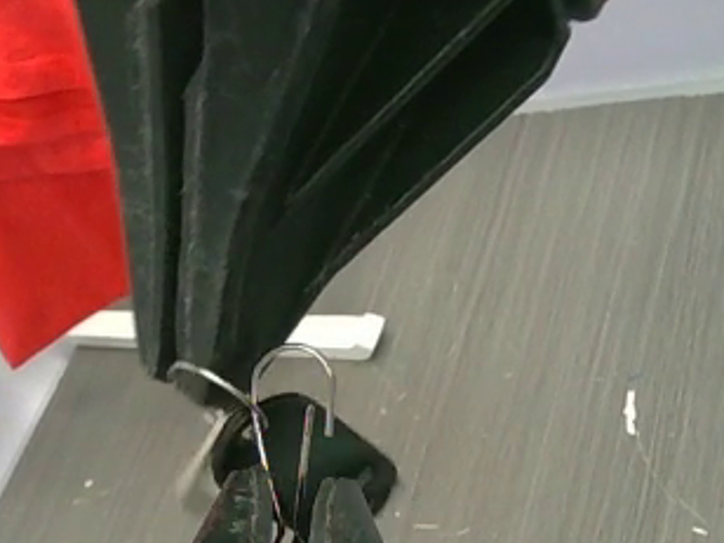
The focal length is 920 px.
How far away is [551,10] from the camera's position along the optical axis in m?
0.136

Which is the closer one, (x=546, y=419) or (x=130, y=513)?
(x=546, y=419)

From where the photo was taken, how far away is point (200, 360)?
0.444ft

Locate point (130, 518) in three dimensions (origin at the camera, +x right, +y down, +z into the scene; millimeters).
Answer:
(-190, 201, 726)

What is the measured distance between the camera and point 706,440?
1.828 ft

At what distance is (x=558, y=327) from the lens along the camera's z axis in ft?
2.153

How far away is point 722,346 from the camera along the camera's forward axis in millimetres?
593

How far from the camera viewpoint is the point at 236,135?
112 mm

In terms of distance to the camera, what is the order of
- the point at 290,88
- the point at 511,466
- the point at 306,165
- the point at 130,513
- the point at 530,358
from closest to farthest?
1. the point at 290,88
2. the point at 306,165
3. the point at 511,466
4. the point at 530,358
5. the point at 130,513

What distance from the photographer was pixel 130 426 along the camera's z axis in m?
0.794

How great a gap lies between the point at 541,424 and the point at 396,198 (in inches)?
19.31

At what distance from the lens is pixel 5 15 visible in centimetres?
52.5

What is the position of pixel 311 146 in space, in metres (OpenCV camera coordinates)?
(-0.007, -0.016, 0.126)

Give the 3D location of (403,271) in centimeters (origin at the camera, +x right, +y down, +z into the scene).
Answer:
(3.2, 0.2, 75.9)

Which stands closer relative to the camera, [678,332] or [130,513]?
[678,332]

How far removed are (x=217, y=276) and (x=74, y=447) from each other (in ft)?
2.430

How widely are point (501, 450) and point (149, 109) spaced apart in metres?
0.531

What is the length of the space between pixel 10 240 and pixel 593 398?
0.422 meters

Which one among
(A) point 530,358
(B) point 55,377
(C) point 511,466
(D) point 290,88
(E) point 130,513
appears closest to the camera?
(D) point 290,88

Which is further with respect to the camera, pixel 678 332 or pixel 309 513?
pixel 678 332

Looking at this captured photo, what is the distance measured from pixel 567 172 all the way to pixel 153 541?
0.435m

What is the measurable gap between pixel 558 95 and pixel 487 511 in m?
0.380

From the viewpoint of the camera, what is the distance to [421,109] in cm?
14.7
